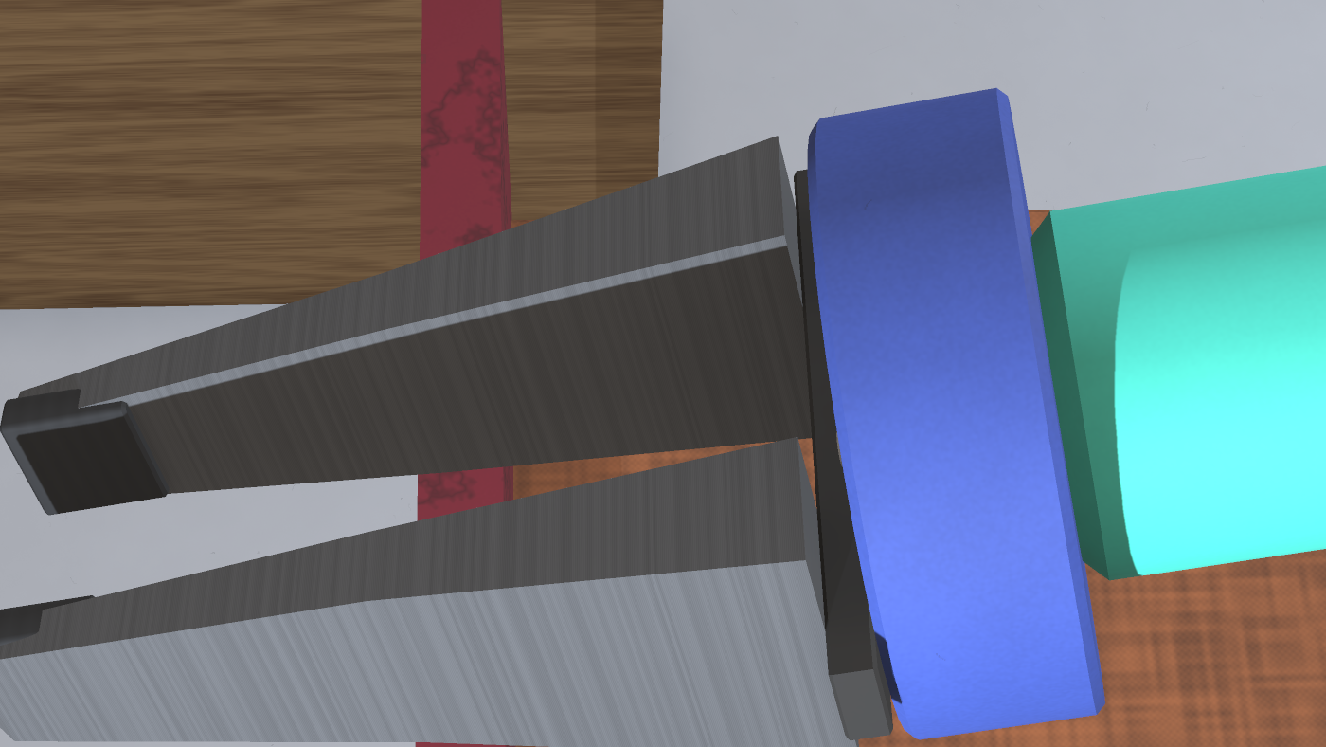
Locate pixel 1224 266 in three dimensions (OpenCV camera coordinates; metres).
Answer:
(0.069, -0.013, 0.357)

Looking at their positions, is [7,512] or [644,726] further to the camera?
[7,512]

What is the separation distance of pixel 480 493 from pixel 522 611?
320 mm

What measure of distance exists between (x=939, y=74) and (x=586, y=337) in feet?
5.038

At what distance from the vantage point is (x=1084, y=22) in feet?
6.340

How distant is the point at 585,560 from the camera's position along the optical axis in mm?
355

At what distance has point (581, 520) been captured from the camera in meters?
0.360

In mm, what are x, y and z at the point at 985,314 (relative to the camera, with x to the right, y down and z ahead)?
(38, -7, 343)

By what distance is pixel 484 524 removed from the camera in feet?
1.196

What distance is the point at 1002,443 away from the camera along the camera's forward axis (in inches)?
13.42

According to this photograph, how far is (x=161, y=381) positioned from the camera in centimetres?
40.3

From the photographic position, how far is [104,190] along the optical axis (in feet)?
5.547

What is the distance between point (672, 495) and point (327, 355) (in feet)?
0.212

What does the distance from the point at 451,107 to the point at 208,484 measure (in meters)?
0.327

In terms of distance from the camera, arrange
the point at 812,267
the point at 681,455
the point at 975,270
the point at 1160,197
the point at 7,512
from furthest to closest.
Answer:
the point at 7,512 → the point at 681,455 → the point at 812,267 → the point at 1160,197 → the point at 975,270

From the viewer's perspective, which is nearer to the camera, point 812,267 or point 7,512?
point 812,267

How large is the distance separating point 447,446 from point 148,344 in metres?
1.412

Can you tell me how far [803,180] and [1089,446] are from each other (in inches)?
2.85

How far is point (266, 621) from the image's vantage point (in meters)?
0.366

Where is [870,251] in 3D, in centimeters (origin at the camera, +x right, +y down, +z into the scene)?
(2.5, -1.5, 34.9)

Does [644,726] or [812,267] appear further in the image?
[812,267]

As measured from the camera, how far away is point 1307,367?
1.156ft

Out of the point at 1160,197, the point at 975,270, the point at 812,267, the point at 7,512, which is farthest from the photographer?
the point at 7,512
